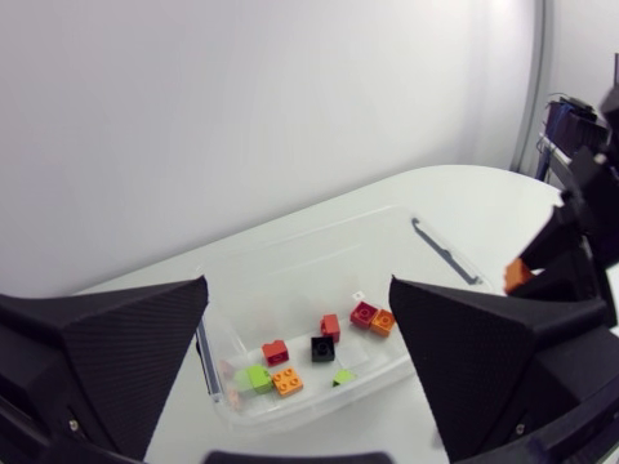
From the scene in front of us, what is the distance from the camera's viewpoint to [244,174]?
1.843 feet

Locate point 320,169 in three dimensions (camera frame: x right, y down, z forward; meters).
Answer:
(0.026, -0.143, 0.657)

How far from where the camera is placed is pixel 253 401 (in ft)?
0.946

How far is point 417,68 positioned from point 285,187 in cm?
46.2

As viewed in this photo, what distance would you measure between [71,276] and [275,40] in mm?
623

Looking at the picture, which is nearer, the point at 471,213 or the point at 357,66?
the point at 357,66

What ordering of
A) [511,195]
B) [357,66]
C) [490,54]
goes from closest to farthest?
[357,66], [511,195], [490,54]

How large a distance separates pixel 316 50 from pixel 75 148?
18.66 inches

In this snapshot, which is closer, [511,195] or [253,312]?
[253,312]

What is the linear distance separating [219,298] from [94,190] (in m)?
0.321

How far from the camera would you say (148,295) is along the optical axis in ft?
0.221

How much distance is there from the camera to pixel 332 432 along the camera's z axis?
30.8 cm

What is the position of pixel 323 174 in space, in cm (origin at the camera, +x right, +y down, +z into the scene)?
(3.2, -13.3, 66.9)

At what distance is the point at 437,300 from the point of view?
0.247 feet

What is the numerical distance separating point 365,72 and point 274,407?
0.648 meters

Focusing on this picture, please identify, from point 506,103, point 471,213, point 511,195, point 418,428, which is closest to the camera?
point 418,428

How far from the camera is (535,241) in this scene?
0.217 m

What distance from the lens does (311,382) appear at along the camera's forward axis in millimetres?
363

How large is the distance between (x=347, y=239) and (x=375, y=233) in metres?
0.042

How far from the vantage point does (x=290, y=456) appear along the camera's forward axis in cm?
28.2

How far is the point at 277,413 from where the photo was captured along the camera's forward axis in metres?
0.183

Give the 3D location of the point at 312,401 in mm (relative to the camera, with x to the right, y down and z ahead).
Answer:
(3, 124, 189)

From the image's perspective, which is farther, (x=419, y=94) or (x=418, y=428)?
(x=419, y=94)
